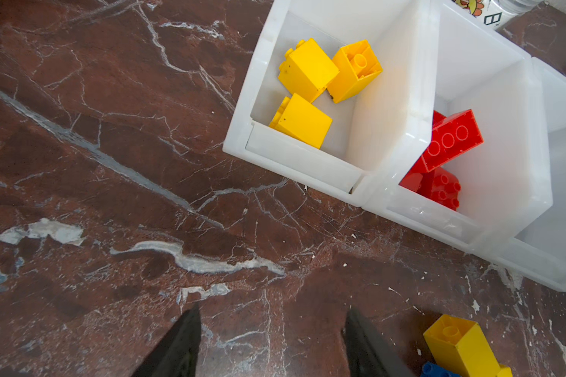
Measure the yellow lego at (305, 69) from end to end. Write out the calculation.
Actual span ≈ 4.4 cm
Opposite edges: (287, 50), (324, 89)
Span in pixels = √((324 − 287)² + (89 − 50)²) = 54 px
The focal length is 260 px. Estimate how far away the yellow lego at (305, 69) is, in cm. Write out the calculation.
Depth = focal length × actual span ÷ span in pixels = 260 × 4.4 ÷ 54 = 21.2 cm
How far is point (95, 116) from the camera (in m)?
0.19
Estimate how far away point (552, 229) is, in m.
0.27
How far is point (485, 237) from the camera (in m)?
0.22
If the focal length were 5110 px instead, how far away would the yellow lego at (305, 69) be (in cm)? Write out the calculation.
Depth = focal length × actual span ÷ span in pixels = 5110 × 4.4 ÷ 54 = 416.4 cm
